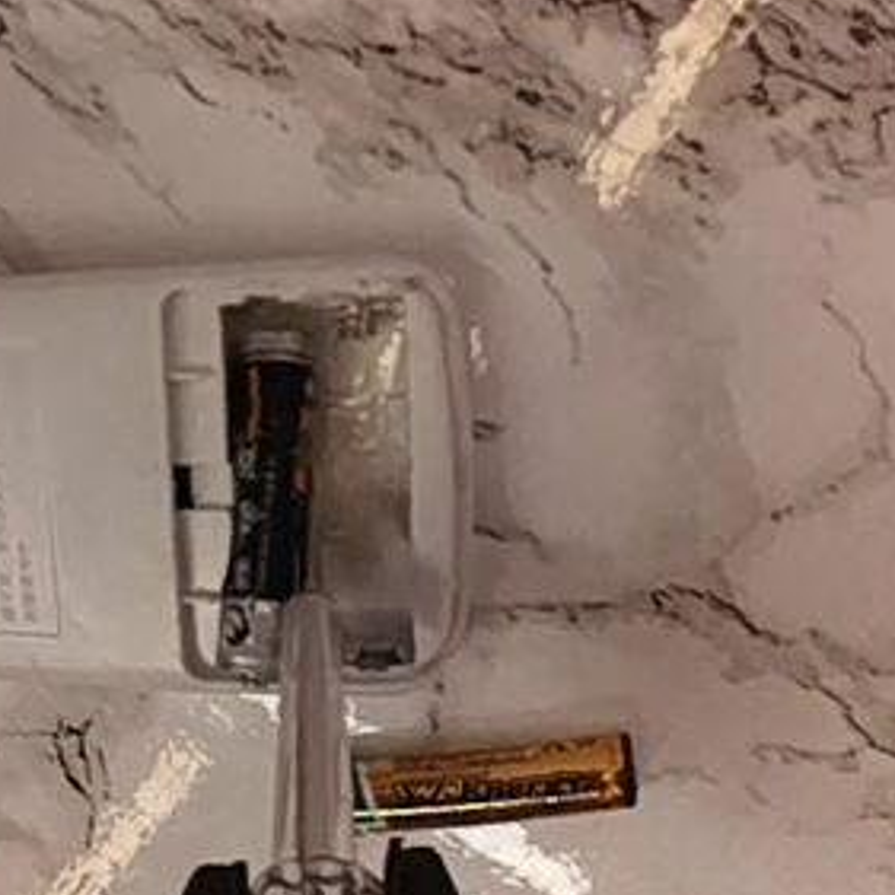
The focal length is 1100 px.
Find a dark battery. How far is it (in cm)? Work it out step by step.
Position in the image: (272, 396)
Opposite edges: (267, 600), (271, 330)
Span in pixels = sqrt((271 - 267)^2 + (600 - 330)^2) = 270 px
Physical span ≈ 3.2 cm
Depth = focal length * physical span / span in pixels = 1100 * 3.2 / 270 = 13.0 cm
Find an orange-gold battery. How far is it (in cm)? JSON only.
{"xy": [543, 778], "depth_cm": 13.1}
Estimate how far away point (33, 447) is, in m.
0.134
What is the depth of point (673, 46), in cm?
12.9
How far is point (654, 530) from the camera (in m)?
0.134
